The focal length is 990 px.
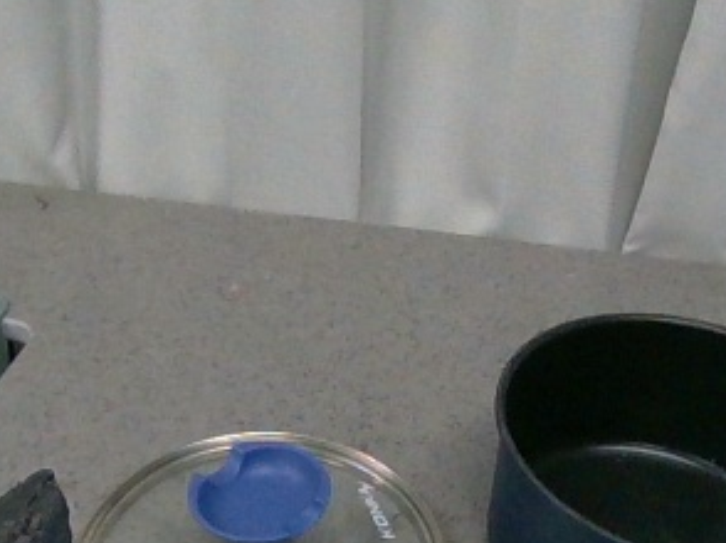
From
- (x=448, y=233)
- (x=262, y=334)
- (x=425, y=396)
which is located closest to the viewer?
(x=425, y=396)

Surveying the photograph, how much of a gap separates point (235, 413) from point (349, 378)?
72 millimetres

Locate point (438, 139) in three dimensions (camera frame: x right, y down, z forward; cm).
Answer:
(5.4, -9.4, 71.5)

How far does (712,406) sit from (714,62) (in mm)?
247

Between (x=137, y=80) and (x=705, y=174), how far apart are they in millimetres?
407

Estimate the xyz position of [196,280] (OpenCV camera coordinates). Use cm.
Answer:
(-11.2, 0.6, 66.6)

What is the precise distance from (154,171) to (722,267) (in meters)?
0.430

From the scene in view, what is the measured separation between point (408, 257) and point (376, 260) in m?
0.024

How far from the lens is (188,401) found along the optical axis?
21.88 inches

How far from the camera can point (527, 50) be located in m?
0.655

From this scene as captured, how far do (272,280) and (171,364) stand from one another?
11.1 centimetres

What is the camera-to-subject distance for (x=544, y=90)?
2.188ft

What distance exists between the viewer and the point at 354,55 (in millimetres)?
683

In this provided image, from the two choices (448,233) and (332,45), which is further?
(448,233)

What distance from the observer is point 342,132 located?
0.713m

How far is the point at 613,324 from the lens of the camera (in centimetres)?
48.5

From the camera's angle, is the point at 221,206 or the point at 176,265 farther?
the point at 221,206

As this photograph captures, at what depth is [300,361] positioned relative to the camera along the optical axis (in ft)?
1.946

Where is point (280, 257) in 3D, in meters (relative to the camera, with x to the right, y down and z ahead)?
(-0.058, -0.009, 0.697)

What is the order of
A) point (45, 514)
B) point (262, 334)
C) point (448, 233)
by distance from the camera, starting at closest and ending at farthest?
1. point (45, 514)
2. point (262, 334)
3. point (448, 233)

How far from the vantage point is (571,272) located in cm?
70.0

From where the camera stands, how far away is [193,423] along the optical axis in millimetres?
539

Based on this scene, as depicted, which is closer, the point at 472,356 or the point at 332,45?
the point at 472,356
